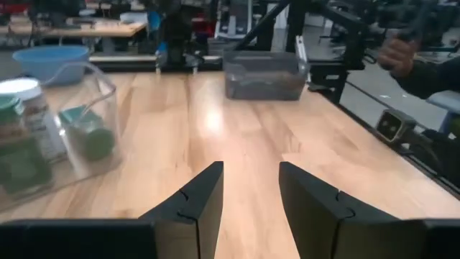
> Find the gripper displacement, left-right and up-down in the camera view, that aligns it with the jar at [23, 87]. Measure in inches.
9.9 inches to the left / 0.5 inches up.
> Along the approach direction, how far must the gripper still advance to reach the jar at [23, 87]? Measure in inches.
6.6 inches.
